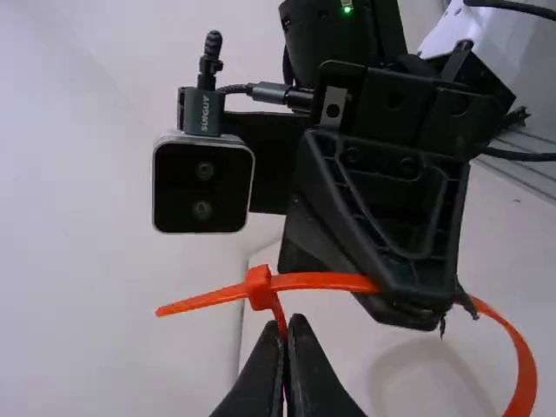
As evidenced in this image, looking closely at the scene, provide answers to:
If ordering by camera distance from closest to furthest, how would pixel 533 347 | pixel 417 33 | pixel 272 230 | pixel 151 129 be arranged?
1. pixel 533 347
2. pixel 417 33
3. pixel 151 129
4. pixel 272 230

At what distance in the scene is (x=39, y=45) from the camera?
2.245ft

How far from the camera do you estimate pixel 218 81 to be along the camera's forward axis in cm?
83.9

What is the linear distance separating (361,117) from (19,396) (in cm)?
43.4

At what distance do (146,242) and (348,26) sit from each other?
22.93 inches

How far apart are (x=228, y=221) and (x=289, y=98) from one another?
7.5cm

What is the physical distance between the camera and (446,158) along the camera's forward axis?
0.130m

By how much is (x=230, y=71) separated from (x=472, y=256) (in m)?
0.673

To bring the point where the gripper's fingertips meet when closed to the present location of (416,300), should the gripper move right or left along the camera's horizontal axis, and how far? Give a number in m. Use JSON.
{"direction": "right", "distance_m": 0.029}

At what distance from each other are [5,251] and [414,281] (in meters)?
0.503

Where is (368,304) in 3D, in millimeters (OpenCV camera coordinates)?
(20, 22, 82)

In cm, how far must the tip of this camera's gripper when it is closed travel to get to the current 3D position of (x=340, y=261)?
2.5

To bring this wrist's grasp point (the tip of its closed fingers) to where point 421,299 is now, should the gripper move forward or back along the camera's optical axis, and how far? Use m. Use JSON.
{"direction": "back", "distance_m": 0.019}

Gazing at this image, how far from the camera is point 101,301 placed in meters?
0.496

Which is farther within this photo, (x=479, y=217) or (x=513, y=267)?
(x=479, y=217)

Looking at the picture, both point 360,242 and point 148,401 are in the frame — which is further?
point 148,401

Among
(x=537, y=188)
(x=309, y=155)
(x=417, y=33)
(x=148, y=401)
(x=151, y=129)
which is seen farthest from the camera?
(x=151, y=129)

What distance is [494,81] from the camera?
8.98 inches

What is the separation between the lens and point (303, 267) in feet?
0.515

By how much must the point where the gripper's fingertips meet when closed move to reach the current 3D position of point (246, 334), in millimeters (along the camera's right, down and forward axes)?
(-90, 244, 677)

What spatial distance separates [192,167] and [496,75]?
0.707ft

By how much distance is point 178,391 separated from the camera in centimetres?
53.3

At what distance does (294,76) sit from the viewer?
8.86 inches

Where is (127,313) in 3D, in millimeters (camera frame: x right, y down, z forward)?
(-248, 159, 527)

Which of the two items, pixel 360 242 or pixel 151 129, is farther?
pixel 151 129

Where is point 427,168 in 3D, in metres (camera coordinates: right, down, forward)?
(0.052, -0.016, 0.124)

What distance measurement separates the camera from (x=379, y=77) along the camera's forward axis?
13.4 centimetres
